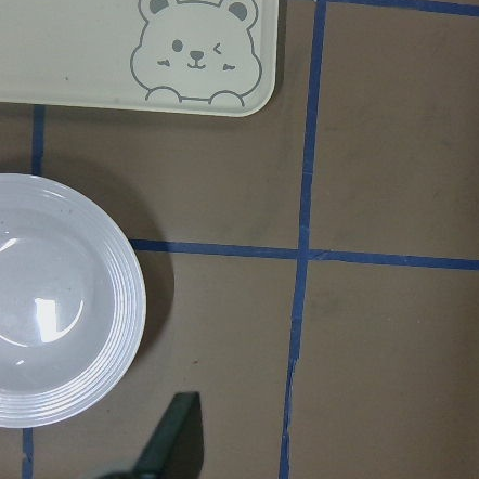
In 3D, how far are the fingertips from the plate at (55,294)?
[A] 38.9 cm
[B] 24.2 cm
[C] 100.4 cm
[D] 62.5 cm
A

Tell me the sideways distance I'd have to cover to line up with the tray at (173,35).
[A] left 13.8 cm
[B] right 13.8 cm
A

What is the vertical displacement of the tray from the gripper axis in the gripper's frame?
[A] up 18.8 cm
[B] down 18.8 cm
A

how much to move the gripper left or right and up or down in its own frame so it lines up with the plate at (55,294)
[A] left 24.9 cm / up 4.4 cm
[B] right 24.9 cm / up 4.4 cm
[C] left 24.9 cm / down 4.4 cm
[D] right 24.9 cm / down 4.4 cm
C

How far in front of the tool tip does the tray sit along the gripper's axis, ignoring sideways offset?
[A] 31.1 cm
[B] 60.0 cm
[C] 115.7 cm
A

